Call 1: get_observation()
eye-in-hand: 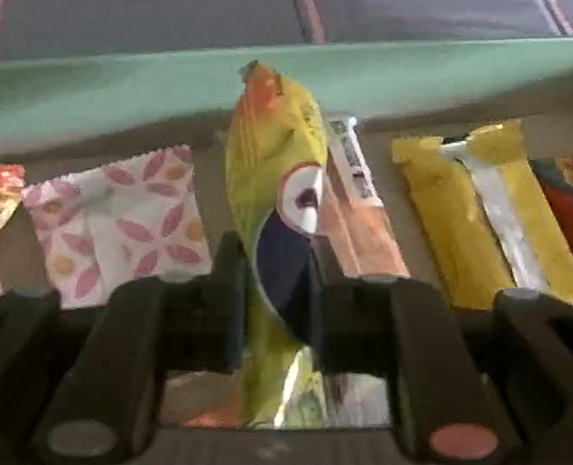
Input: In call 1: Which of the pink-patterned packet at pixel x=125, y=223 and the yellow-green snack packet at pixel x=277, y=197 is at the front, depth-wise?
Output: The yellow-green snack packet.
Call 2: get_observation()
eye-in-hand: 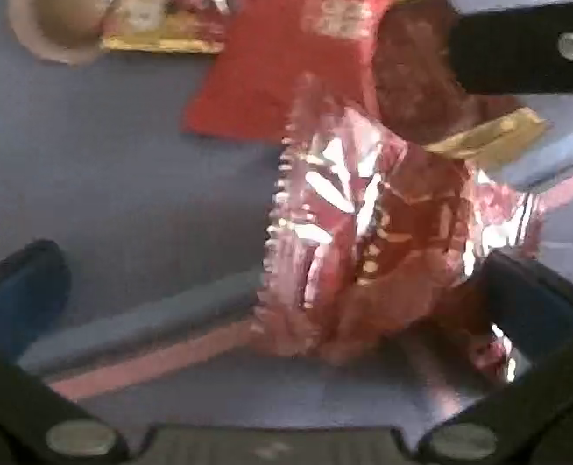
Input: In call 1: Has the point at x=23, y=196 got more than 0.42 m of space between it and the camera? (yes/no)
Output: No.
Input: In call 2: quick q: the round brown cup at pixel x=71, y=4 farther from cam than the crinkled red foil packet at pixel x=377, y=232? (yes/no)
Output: Yes.
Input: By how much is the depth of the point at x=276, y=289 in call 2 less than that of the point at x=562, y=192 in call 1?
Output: 0.13 m.
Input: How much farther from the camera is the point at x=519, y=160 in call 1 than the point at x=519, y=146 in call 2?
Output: 0.08 m.
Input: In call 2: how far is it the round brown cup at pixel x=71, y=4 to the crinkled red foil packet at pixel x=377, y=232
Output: About 0.11 m.
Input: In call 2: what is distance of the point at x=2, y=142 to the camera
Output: About 0.17 m.
